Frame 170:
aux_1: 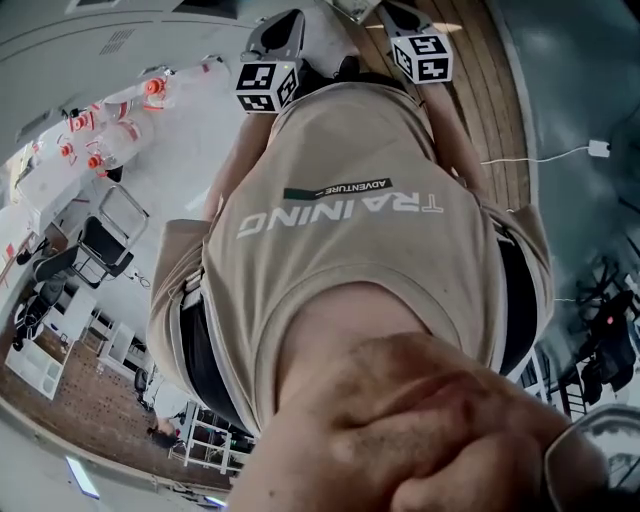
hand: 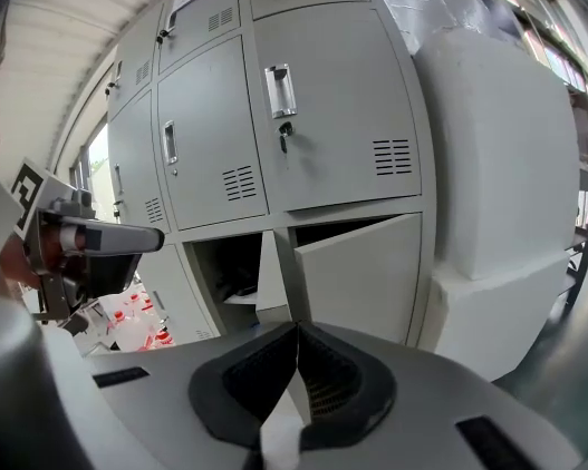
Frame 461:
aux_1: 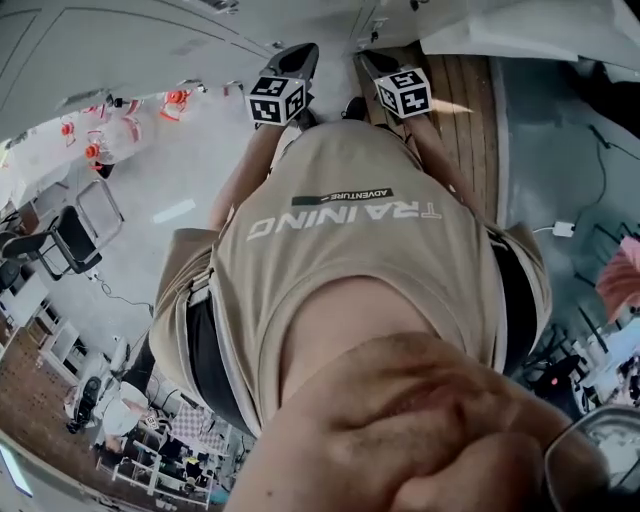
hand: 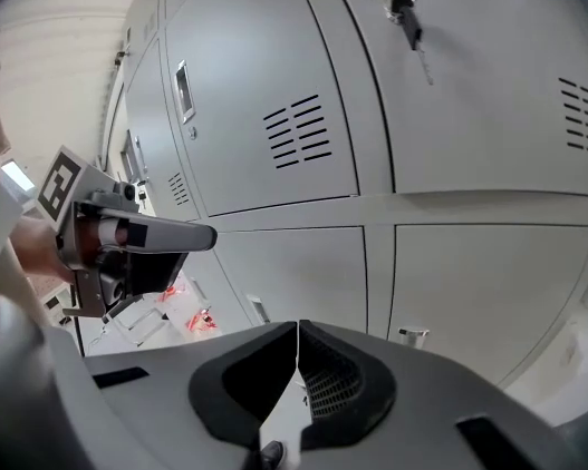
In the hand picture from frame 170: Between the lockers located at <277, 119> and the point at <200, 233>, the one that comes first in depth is the lockers located at <277, 119>.
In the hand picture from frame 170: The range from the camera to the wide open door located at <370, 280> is 0.236 m.
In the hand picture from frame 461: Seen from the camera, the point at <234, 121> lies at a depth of 0.180 m.
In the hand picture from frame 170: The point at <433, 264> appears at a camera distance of 0.289 m.
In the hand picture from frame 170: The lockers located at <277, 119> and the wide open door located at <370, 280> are 0.306 m apart.
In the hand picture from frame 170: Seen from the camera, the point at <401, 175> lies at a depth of 0.255 m.
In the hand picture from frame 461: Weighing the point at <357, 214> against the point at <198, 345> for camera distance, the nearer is the point at <198, 345>.
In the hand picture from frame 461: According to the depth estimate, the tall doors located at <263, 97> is 0.151 m from the camera.
